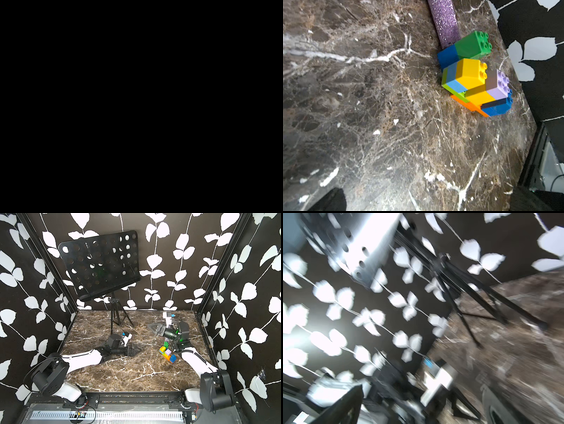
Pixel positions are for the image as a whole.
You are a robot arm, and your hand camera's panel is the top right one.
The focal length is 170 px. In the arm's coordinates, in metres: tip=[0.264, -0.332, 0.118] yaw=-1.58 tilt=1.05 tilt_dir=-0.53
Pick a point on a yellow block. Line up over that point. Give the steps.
Yellow block: pixel (473, 75)
Where the gripper would land: (355, 184)
Offset right in the picture ≈ 0.122 m
Offset up in the picture ≈ 0.127 m
Picture right, in the arm's axes = (cos(yaw), sin(yaw)) = (cos(-1.58), sin(-1.58)) = (-0.009, -1.000)
Picture up, in the arm's axes = (-sin(yaw), cos(yaw)) = (1.000, -0.009)
Move = offset right × picture right + offset up × picture up = 0.122 × (-0.009, -1.000) + 0.127 × (1.000, -0.009) = (0.126, -0.123) m
Target = tip + move = (0.264, -0.332) + (0.126, -0.123) = (0.390, -0.455) m
Distance to move = √(0.126² + (-0.123)²) = 0.176 m
Already lined up (within 0.02 m)? 0.176 ≥ 0.02, so no
